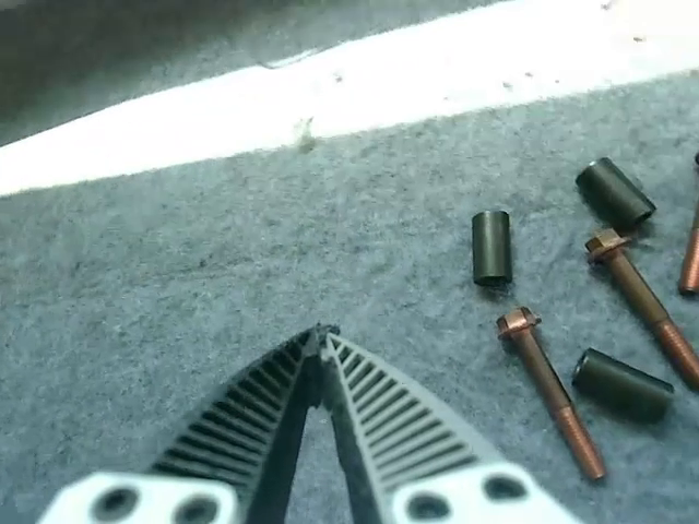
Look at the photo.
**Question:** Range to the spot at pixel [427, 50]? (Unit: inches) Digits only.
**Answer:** 11.9

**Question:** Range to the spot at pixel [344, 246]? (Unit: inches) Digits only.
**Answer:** 10.5

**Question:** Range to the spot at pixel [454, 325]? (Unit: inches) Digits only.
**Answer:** 9.3

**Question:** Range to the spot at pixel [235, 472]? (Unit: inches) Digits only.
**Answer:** 3.2

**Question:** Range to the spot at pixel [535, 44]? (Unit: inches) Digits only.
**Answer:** 11.2

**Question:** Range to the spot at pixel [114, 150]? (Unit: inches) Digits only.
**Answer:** 13.4

